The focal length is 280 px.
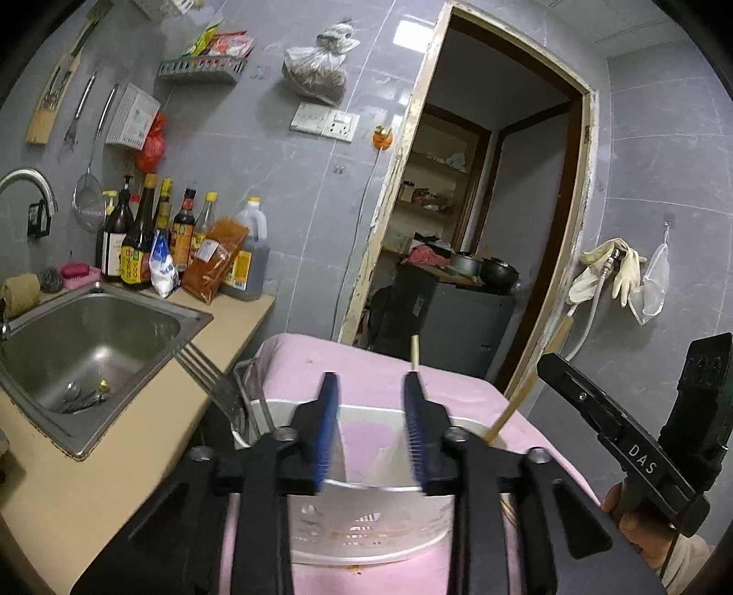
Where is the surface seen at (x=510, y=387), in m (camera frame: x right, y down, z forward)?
(0.581, 0.321, 1.011)

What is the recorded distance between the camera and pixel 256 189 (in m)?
0.659

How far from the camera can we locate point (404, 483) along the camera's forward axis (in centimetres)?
19.5

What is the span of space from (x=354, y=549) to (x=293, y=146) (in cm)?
80.0

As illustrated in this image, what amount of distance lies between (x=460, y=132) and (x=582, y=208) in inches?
57.24

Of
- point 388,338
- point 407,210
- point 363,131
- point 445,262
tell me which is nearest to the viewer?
point 363,131

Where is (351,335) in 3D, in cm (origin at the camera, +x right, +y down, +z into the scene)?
(-4.9, 7.8, 83.0)

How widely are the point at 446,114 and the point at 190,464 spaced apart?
2.357 meters

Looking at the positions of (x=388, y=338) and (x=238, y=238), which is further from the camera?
(x=388, y=338)

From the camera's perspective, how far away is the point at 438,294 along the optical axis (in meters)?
1.193

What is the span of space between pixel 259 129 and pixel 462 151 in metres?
1.857

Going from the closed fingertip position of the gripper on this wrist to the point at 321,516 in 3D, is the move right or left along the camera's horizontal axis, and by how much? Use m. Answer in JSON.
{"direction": "left", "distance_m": 0.027}

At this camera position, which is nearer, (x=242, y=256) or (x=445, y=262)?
(x=242, y=256)

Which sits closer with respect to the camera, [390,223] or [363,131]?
[363,131]

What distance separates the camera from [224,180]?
63.6 centimetres

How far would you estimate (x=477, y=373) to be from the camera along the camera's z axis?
4.523 ft

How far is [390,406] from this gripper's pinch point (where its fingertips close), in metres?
0.302

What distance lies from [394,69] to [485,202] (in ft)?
4.730

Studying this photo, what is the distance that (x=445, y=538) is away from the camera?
0.650 ft

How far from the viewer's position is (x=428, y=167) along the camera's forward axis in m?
1.942

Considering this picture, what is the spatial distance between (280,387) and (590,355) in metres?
1.011

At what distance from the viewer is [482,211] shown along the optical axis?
1.840m

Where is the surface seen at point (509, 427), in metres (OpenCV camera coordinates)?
(0.247, 0.207, 0.416)

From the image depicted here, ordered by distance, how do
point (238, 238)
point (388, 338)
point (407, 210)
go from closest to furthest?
point (238, 238) → point (388, 338) → point (407, 210)

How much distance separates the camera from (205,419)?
297mm

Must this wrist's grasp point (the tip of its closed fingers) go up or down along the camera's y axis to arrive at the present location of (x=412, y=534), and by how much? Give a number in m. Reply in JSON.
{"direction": "down", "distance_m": 0.128}

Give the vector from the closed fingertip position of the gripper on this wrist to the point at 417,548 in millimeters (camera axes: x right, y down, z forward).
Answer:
(42, 166, 39)
